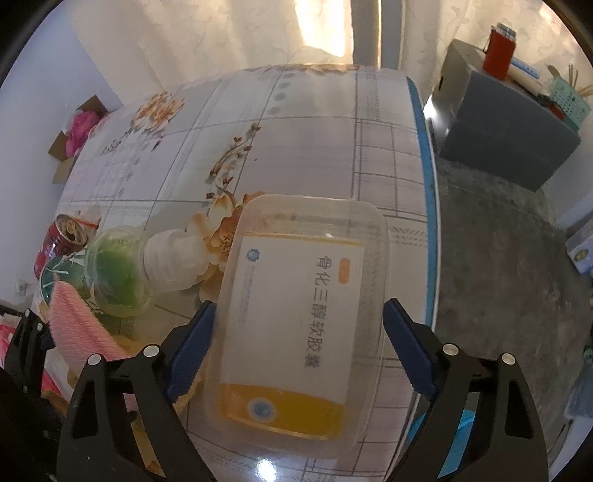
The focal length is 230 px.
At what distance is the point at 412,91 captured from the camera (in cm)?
17.1

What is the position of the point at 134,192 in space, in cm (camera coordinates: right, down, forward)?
(-16.5, -5.0, 17.3)

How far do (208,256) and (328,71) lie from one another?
21.9cm

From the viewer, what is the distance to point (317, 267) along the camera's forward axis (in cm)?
10.7

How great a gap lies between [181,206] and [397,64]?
0.825 metres

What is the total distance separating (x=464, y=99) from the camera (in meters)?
0.443

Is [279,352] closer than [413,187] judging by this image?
Yes

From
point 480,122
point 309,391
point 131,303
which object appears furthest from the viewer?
point 480,122

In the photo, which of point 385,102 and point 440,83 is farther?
point 440,83

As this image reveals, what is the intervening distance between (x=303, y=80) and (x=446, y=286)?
609mm

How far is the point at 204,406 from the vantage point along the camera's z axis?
102 mm

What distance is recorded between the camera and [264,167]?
15.7cm

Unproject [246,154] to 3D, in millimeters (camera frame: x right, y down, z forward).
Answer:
(-44, -69, 164)

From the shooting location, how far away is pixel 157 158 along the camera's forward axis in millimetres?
185

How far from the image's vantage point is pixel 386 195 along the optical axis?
136mm

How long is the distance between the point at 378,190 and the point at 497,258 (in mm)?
719

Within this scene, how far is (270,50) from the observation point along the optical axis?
23.75 inches

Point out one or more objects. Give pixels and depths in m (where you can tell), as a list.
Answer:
- grey cabinet (508, 137)
- red drink can (63, 237)
- green plastic bottle (119, 271)
- table (315, 130): 0.163 m
- clear plastic container (308, 297)
